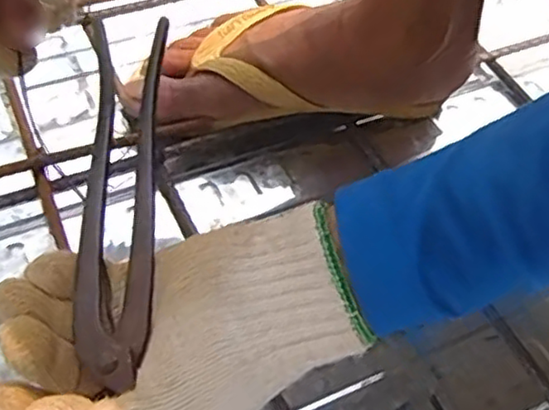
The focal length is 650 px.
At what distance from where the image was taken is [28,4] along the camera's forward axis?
0.966ft

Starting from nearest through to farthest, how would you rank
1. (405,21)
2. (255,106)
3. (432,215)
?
(432,215) < (405,21) < (255,106)

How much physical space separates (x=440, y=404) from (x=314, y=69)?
23.6 centimetres

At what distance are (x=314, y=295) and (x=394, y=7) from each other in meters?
0.215

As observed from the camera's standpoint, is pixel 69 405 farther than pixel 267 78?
No

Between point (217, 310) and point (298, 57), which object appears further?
point (298, 57)

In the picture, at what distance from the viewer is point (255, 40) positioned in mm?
449

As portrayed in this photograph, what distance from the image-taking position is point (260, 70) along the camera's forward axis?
433 millimetres

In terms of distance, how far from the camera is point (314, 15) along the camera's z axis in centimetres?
44.7

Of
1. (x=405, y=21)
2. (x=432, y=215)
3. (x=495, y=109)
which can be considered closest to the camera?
(x=432, y=215)

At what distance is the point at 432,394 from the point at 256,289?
0.233 meters

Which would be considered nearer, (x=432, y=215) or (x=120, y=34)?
(x=432, y=215)

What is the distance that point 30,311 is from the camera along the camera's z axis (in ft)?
0.959

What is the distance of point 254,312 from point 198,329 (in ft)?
0.076

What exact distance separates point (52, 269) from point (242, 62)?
0.200 m

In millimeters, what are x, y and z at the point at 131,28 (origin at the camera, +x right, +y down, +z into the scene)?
(-130, -161, 588)

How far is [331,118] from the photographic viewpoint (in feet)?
1.612

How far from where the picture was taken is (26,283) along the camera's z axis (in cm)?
29.8

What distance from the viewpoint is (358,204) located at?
0.891ft

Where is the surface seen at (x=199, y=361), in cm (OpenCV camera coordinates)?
(-2.9, 6.1, 25.2)

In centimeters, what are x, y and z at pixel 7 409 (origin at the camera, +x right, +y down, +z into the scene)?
(-12.1, 9.3, 29.0)

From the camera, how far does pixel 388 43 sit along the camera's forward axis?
1.371ft

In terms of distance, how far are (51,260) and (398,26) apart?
0.814 ft
